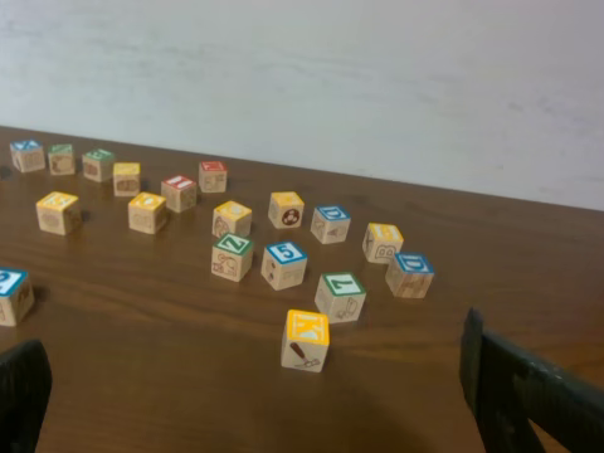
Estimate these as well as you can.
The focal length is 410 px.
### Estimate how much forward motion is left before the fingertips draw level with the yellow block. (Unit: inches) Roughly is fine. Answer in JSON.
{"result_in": 6}

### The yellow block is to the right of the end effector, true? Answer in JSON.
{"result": true}

